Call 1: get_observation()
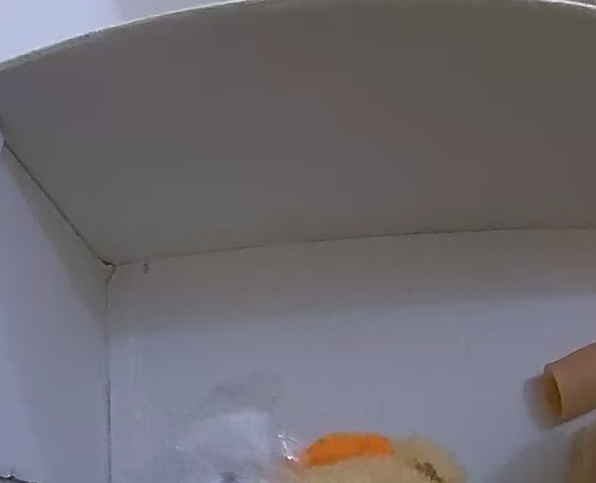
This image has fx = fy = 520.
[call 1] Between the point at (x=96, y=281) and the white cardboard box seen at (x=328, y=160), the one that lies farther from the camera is the point at (x=96, y=281).
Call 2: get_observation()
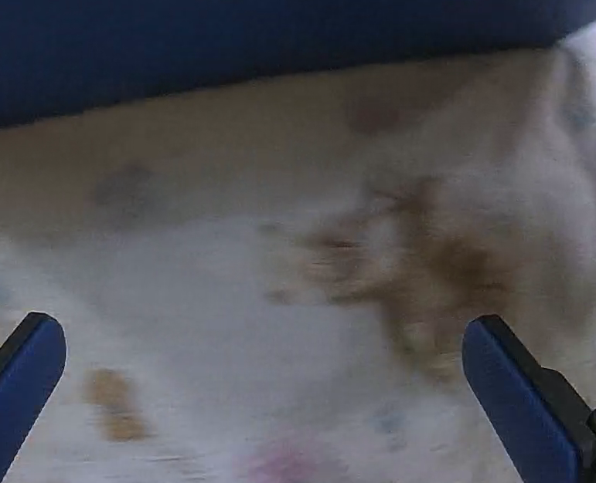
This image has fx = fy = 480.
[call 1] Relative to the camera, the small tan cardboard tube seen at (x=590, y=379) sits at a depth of eighteen centimetres.
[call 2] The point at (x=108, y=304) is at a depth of sixteen centimetres.
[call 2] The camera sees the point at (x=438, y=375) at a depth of seventeen centimetres.
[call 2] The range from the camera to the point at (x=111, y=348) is sixteen centimetres.
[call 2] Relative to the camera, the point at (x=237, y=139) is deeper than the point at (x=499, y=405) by nine centimetres.
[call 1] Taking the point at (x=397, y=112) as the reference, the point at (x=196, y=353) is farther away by four centimetres.
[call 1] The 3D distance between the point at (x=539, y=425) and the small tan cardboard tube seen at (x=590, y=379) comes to three centimetres.
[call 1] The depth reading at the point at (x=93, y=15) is twenty-seven centimetres.
